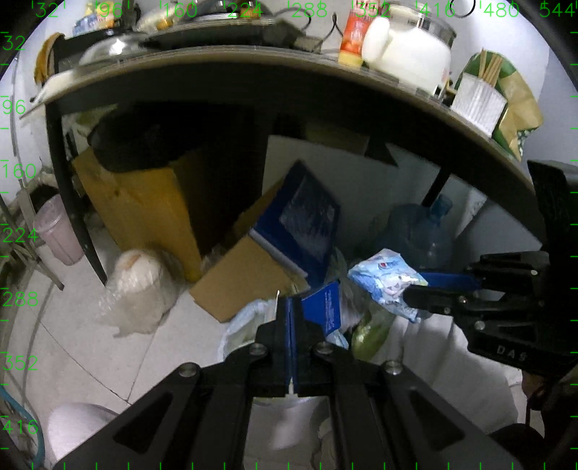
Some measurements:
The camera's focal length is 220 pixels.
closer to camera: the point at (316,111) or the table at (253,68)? table at (253,68)
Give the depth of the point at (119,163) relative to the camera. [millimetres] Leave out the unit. 334
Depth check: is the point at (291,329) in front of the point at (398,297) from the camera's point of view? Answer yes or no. yes
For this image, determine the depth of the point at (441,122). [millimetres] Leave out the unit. 123
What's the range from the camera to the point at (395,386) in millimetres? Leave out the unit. 54
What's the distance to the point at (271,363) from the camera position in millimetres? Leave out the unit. 73
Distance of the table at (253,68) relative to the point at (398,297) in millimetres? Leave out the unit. 203
